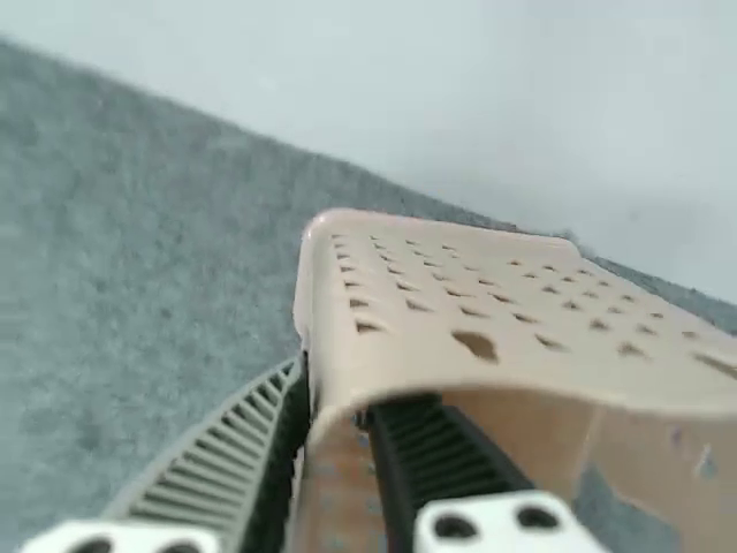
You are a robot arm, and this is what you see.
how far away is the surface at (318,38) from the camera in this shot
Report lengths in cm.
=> 27.8
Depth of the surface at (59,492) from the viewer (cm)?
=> 21.9
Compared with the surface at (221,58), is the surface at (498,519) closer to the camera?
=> Yep.
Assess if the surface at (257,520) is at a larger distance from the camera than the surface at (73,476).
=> Nope.
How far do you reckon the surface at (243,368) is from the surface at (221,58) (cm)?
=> 18.2
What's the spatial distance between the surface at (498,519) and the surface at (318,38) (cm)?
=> 26.5
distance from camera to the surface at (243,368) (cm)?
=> 25.2
